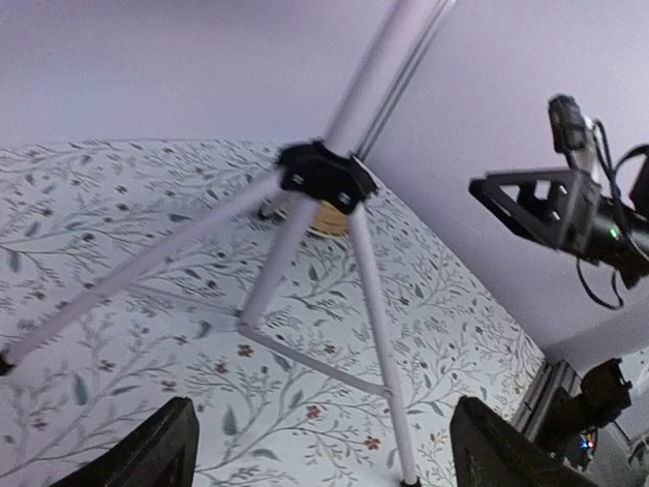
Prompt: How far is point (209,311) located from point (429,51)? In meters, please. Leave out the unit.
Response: 0.778

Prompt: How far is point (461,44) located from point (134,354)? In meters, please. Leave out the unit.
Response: 0.865

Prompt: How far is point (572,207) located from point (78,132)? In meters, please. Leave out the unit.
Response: 0.652

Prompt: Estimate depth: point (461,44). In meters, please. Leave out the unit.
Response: 0.698

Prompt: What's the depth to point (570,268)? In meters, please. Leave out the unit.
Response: 0.611

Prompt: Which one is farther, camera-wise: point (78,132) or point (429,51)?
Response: point (429,51)

